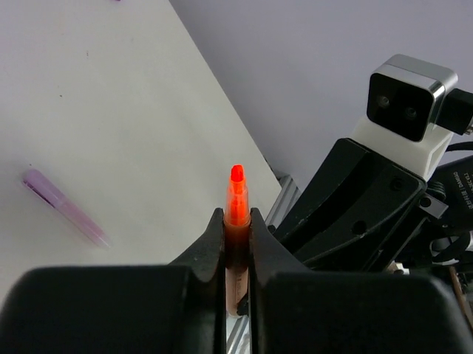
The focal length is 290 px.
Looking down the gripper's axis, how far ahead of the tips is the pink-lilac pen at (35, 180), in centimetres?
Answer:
10.6 centimetres more.
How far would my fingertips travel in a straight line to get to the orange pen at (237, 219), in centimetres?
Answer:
My estimate: 3.4 centimetres.
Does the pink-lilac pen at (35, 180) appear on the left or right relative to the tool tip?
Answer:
Left, that's it.
